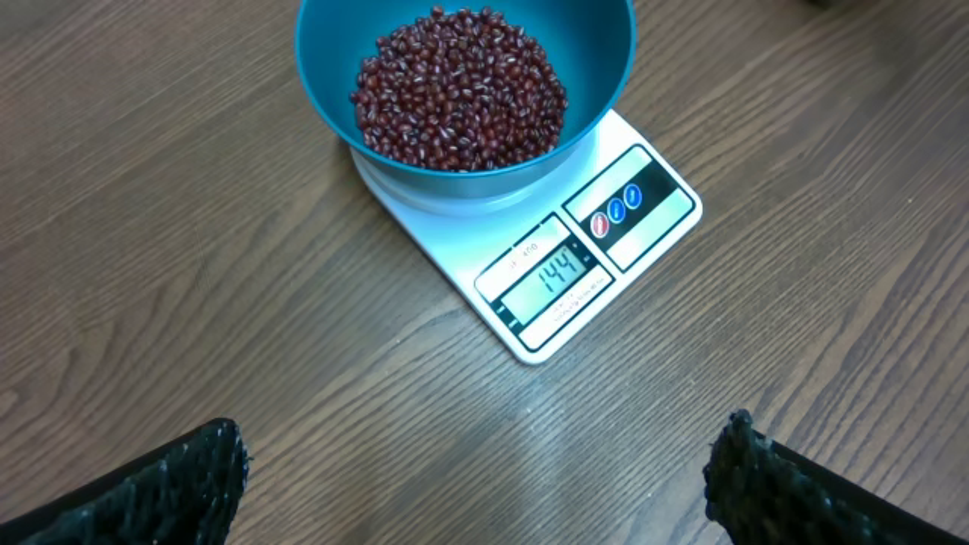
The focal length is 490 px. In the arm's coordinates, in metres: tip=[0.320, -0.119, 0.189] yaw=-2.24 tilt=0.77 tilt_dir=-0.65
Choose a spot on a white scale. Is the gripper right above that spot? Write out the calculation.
White scale: at (668, 212)
Going straight down, the gripper lands at: (491, 439)
Offset right in the image ≈ 0.108 m
Offset up in the image ≈ 0.134 m
Image right, in the arm's axes = (cos(yaw), sin(yaw)) = (cos(-2.24), sin(-2.24)) = (-0.620, -0.784)
Image up, in the arm's axes = (-sin(yaw), cos(yaw)) = (0.784, -0.620)
Move = offset right × image right + offset up × image up = 0.108 × (-0.620, -0.784) + 0.134 × (0.784, -0.620) = (0.038, -0.168) m
Goal = tip + move = (0.320, -0.119) + (0.038, -0.168) = (0.358, -0.287) m
Distance to move = √(0.038² + (-0.168)²) = 0.172 m
Lined up (within 0.02 m)? 0.172 ≥ 0.02, so no
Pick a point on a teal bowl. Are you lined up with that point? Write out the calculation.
Teal bowl: at (607, 44)
Going straight down, the gripper lands at: (491, 439)
Offset right in the image ≈ 0.061 m
Offset up in the image ≈ 0.200 m
Image right, in the arm's axes = (cos(yaw), sin(yaw)) = (cos(-2.24), sin(-2.24)) = (-0.620, -0.784)
Image up, in the arm's axes = (-sin(yaw), cos(yaw)) = (0.784, -0.620)
Move = offset right × image right + offset up × image up = 0.061 × (-0.620, -0.784) + 0.200 × (0.784, -0.620) = (0.119, -0.172) m
Goal = tip + move = (0.320, -0.119) + (0.119, -0.172) = (0.439, -0.291) m
Distance to move = √(0.119² + (-0.172)²) = 0.209 m
Lined up (within 0.02 m)? 0.209 ≥ 0.02, so no
